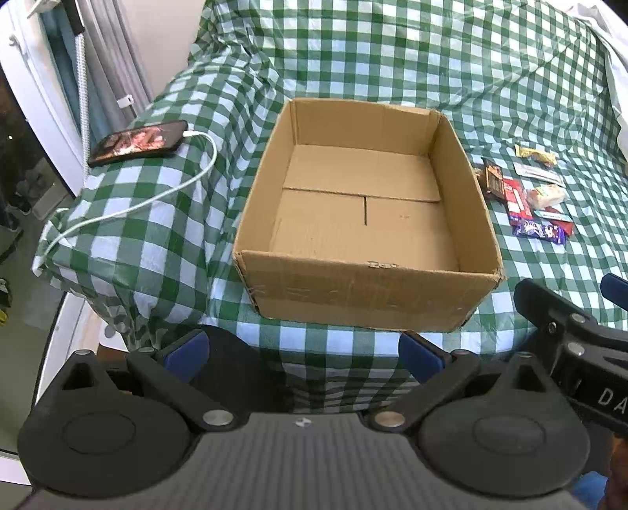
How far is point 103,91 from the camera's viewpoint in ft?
1.917

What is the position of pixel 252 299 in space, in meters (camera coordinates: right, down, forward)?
(-0.064, 0.045, 0.344)

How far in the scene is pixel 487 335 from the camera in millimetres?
340

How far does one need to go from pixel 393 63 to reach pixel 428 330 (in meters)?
0.631

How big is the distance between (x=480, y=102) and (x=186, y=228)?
754 mm

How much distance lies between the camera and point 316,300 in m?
0.323

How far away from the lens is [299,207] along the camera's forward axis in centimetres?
44.7

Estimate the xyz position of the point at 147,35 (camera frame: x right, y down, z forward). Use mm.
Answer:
(-556, -797, 674)

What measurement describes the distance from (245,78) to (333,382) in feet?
2.094

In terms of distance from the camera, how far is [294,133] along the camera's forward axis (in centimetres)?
51.4

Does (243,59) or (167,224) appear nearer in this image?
(167,224)

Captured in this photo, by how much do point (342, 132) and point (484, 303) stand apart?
383 mm

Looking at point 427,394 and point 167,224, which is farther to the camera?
point 167,224

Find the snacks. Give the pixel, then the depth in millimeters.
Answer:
(526,196), 471 millimeters

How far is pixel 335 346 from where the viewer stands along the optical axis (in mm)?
362

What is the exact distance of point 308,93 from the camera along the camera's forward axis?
0.659 metres

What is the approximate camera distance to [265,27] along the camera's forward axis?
0.545 m

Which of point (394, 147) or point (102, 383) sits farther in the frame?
point (394, 147)

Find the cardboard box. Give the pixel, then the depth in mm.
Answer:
(365, 286), 289 mm
